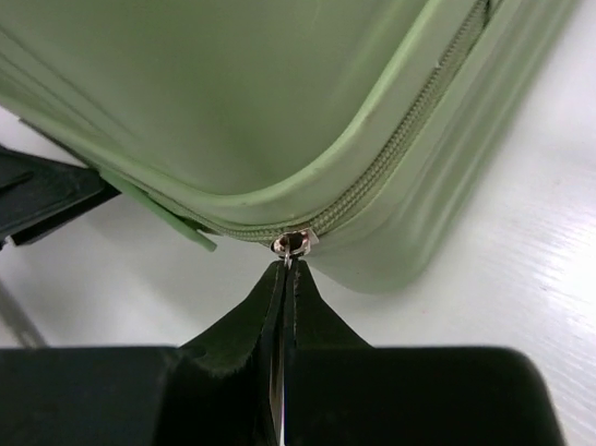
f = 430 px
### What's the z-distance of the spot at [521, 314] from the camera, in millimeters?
211 millimeters.

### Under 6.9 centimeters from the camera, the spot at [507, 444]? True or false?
True.

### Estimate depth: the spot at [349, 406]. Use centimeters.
3.1 centimeters.

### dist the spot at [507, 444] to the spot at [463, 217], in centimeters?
22.6 centimeters.

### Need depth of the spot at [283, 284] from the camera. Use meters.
0.119 meters.

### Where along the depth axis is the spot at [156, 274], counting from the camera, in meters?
0.329 meters.

